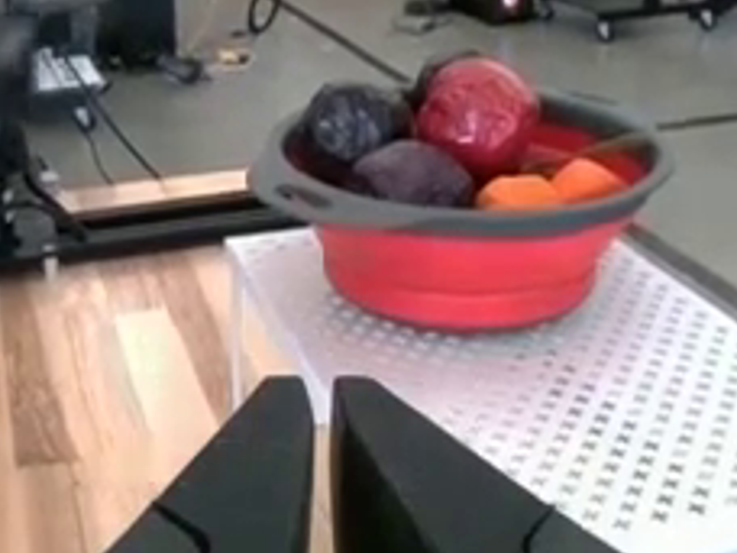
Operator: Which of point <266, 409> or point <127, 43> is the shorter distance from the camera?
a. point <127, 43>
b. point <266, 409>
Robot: b
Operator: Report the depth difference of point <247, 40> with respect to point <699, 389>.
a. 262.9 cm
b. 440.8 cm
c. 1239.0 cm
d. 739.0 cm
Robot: b
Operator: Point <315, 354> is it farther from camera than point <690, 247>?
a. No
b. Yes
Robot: a
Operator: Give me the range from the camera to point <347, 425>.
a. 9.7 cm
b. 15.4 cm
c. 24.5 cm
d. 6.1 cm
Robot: a
